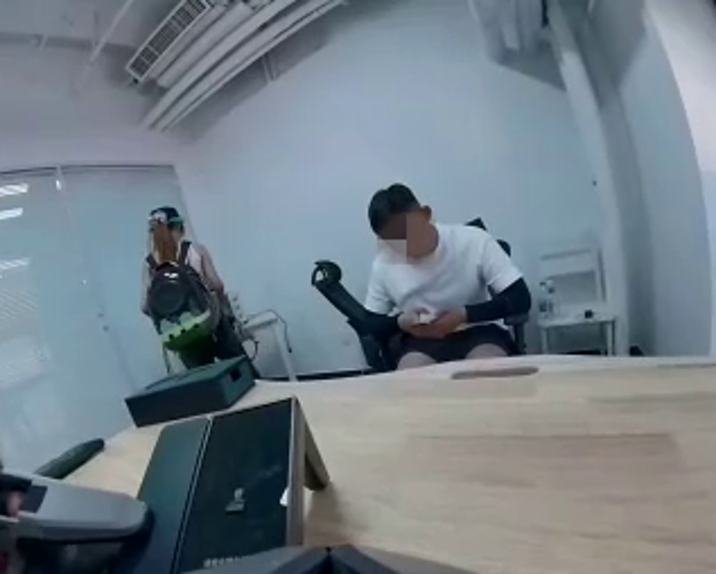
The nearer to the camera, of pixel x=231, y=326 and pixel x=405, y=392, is pixel x=405, y=392.
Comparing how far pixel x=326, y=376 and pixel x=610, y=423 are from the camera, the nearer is pixel x=610, y=423.
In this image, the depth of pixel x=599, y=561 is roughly 12.8 centimeters.
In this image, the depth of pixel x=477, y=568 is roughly 14.7 centimeters.
